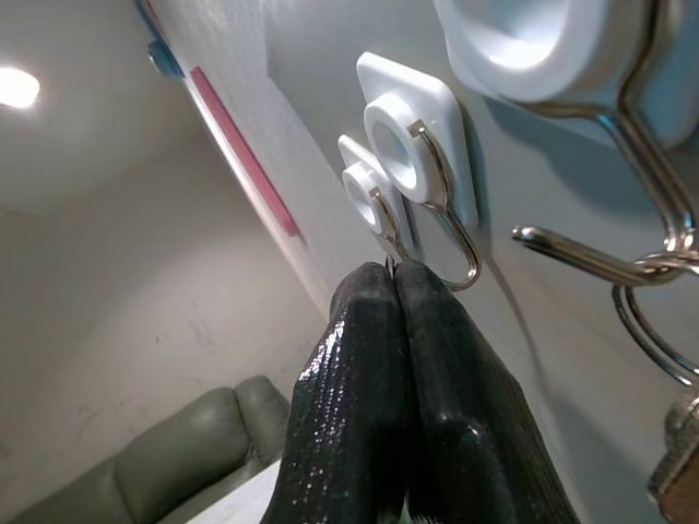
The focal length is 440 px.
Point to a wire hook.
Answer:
[442,207]

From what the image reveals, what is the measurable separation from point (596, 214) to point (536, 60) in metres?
0.030

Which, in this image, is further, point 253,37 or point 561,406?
point 253,37

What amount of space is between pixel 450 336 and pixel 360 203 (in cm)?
12.2

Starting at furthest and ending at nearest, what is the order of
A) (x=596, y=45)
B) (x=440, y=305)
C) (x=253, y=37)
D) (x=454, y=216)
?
1. (x=253, y=37)
2. (x=454, y=216)
3. (x=440, y=305)
4. (x=596, y=45)

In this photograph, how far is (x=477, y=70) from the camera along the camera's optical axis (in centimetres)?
6.7

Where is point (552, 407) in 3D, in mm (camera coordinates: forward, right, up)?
(136, 63, -47)

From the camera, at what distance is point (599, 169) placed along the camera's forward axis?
6.7 centimetres

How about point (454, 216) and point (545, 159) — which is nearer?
point (545, 159)

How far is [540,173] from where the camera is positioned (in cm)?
8.1

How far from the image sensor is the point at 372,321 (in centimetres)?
6.8

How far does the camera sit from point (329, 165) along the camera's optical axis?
0.234 m

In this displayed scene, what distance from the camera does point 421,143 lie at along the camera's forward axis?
0.337 ft

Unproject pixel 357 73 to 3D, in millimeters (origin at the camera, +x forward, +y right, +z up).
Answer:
(123, 2, 52)

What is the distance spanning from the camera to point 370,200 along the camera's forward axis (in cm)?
16.6

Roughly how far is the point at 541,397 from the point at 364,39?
12.0cm

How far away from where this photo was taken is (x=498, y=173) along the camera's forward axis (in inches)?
3.72

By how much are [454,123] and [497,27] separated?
3.1 centimetres
